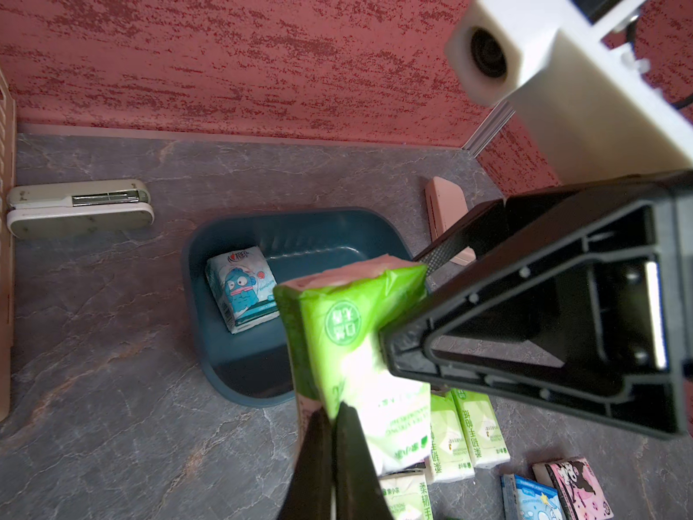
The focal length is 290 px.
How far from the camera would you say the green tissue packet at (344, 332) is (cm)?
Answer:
Close to 8.8 cm.
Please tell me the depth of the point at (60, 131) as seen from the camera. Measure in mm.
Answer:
Its depth is about 324 mm.
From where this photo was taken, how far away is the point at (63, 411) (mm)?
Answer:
That's 203 mm.
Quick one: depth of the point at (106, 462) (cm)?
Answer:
It's 20.0 cm away.
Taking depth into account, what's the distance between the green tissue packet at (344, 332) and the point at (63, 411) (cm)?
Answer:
Close to 25.0 cm.
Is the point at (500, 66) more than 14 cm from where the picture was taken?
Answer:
no
